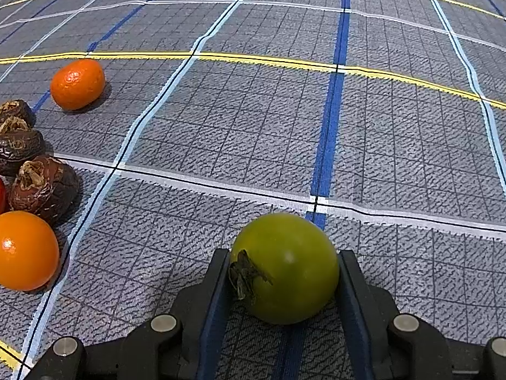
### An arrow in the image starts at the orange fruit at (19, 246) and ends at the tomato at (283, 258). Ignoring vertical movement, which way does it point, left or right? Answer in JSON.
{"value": "right"}

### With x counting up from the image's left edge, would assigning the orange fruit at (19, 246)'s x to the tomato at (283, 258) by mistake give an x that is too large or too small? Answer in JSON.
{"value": "too small"}

